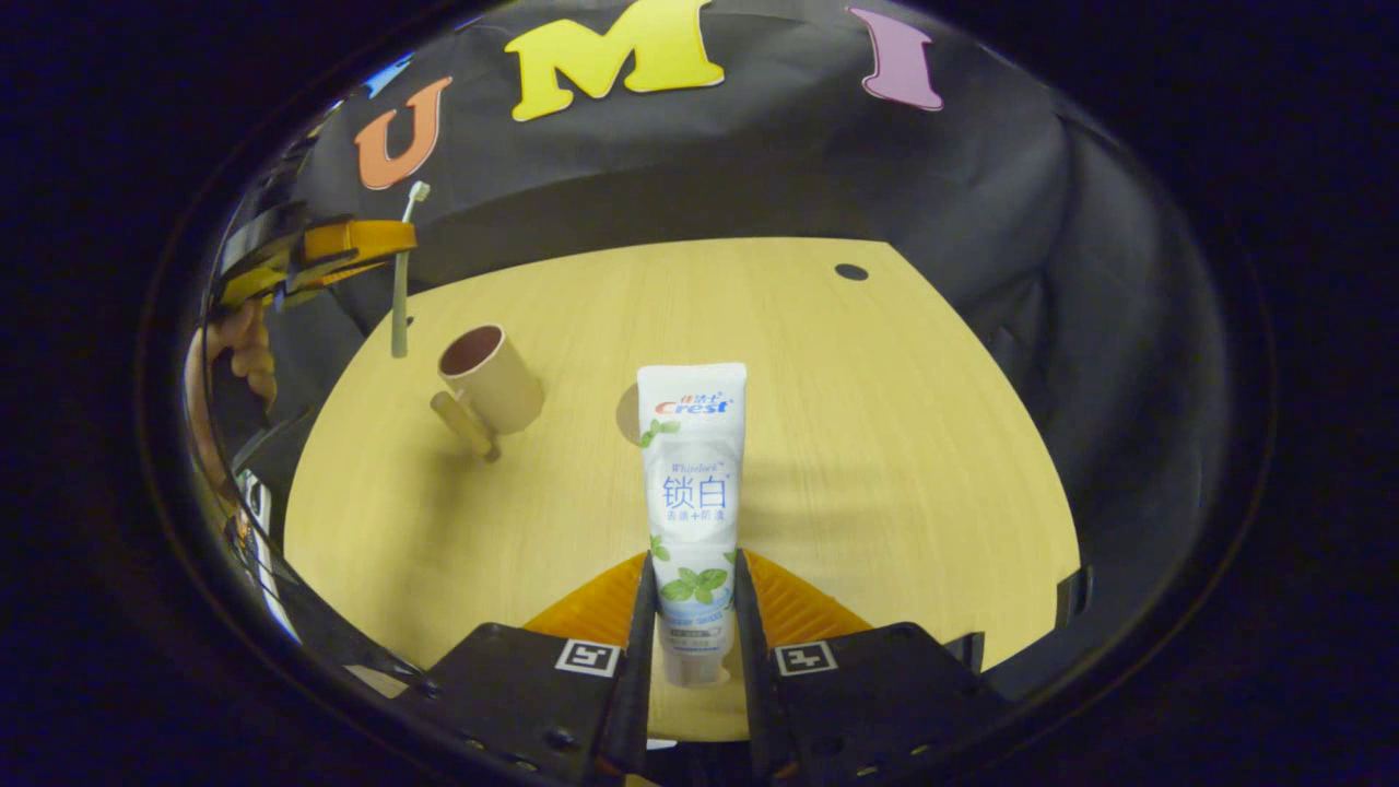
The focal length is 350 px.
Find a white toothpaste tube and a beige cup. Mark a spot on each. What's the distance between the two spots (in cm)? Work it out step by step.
White toothpaste tube: at (686, 395), depth ≈ 11.2 cm
Beige cup: at (497, 391), depth ≈ 28.7 cm
Offset in the image plane ≈ 18.3 cm
Depth offset = 28.7 - 11.2 = 17.5 cm
Straight-line distance = sqrt(offset in the image plane^2 + depth offset^2) = sqrt(18.3^2 + 17.5^2) = 25.3 cm
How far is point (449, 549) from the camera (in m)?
0.24
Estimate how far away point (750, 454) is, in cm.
29.5
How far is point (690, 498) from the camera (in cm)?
11.4
